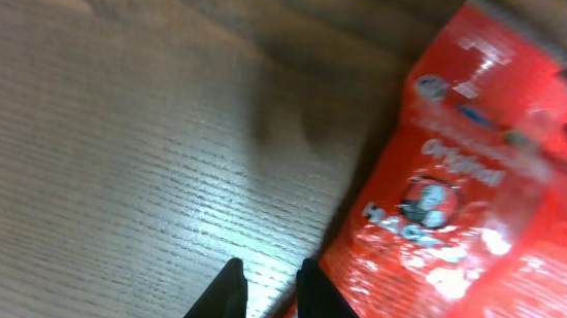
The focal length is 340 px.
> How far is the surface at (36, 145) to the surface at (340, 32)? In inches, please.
Estimated: 5.3 inches.
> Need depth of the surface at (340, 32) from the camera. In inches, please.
Looks like 5.0 inches.
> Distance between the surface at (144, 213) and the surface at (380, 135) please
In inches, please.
Roughly 4.1 inches in a straight line.
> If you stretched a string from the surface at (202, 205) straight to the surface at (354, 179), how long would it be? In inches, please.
~2.5 inches
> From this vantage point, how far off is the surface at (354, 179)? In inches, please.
Close to 5.4 inches.
